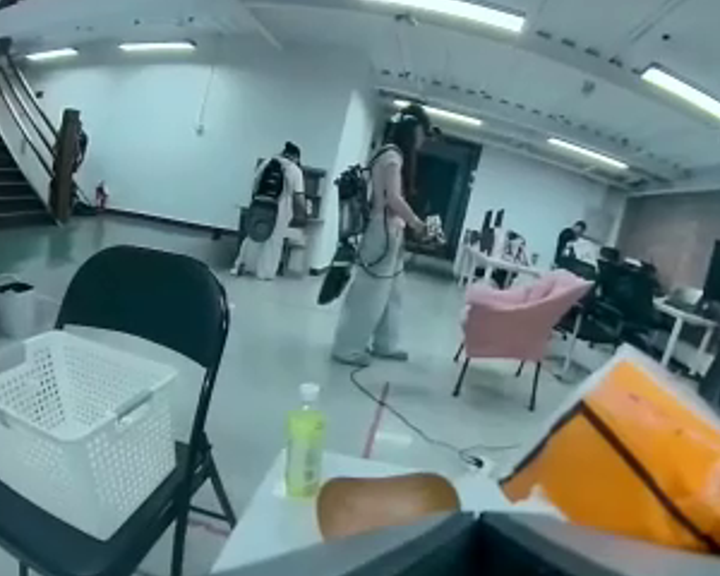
Comparing how far pixel [313, 483] and pixel [603, 416] are from the camera, the nearer is pixel [603, 416].
The distance from the camera to pixel [224, 558] is 0.47 meters.
Pixel [603, 416] lies at a distance from pixel [454, 466] of about 1.45 meters.
As the crow flies, pixel [627, 279] to pixel [224, 558] is 4.59 meters.
The camera sees pixel [339, 430] at a depth of 1.55 meters.
Pixel [339, 430] and pixel [608, 109] sit about 4.48 meters from each other.
In this photo, of pixel [454, 466] and pixel [608, 109], the one closer to the camera is pixel [454, 466].
Relative to the camera, pixel [627, 279] sits at a depth of 3.54 meters.
